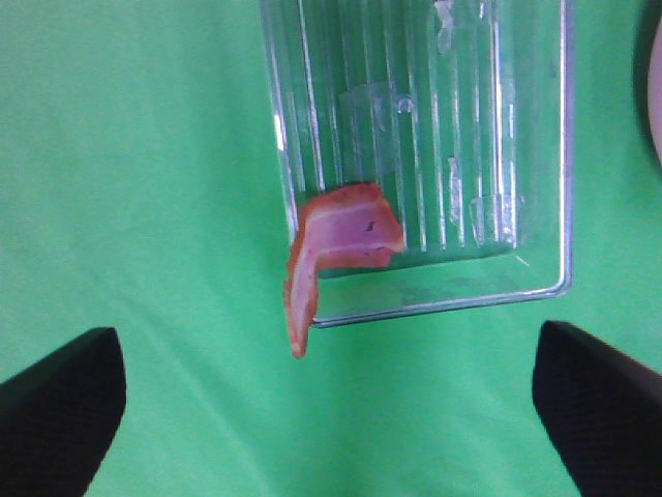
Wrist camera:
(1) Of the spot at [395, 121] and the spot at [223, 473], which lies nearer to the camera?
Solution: The spot at [395, 121]
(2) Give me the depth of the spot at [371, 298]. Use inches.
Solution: Roughly 11 in
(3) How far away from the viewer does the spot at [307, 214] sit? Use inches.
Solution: Roughly 11 in
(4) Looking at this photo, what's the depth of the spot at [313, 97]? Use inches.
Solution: Roughly 11 in
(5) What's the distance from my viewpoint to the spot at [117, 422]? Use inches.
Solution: Roughly 5 in
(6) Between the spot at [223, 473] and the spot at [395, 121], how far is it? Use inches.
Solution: Roughly 9 in
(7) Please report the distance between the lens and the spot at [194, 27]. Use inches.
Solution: Roughly 10 in
